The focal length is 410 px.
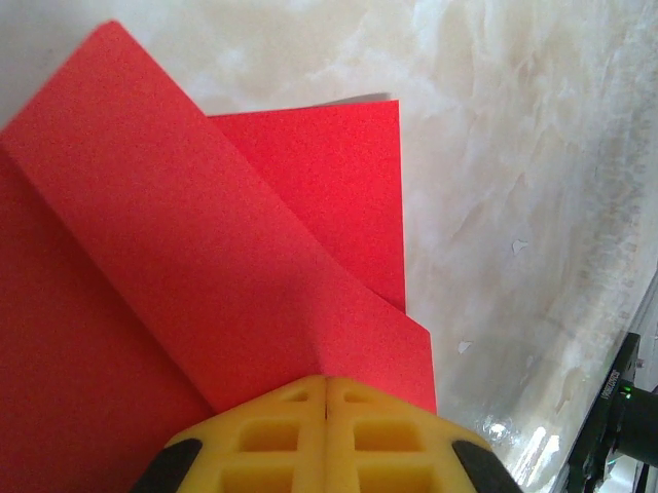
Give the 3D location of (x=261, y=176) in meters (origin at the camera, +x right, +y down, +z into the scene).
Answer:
(-0.011, -0.013, 0.074)

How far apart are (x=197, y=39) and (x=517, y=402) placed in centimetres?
21.3

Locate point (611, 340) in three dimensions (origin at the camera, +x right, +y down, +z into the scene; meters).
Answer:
(0.265, 0.083, 0.366)

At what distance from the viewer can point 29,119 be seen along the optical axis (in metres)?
0.050

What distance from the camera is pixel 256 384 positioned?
0.079 m

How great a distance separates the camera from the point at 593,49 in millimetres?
199

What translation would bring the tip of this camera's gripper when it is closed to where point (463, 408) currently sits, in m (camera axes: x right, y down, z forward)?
(0.054, 0.028, 0.063)

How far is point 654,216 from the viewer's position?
429mm

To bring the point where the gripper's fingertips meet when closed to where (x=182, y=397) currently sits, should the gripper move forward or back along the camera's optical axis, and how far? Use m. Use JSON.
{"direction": "back", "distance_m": 0.023}

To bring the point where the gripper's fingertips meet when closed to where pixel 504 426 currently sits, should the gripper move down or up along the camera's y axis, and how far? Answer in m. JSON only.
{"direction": "down", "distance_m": 0.052}

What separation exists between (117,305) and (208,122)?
3.2 centimetres

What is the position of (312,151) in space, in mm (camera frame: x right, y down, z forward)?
(-2, -19, 80)

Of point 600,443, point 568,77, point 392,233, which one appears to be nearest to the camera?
point 392,233

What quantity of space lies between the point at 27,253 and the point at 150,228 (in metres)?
0.016

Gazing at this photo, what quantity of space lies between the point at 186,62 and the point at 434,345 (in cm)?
10.9

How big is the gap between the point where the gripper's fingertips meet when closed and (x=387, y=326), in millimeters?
24

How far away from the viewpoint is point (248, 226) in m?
0.073

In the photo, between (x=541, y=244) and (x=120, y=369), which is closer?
(x=120, y=369)

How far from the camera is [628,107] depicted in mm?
268

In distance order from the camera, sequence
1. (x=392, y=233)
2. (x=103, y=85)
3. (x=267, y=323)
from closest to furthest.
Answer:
(x=103, y=85)
(x=267, y=323)
(x=392, y=233)

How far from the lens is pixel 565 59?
17.5 centimetres

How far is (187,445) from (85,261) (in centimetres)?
3.2

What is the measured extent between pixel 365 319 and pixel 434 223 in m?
0.040

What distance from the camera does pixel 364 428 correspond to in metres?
0.072

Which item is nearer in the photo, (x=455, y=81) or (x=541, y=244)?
(x=455, y=81)

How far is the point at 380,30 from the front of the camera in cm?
9.1
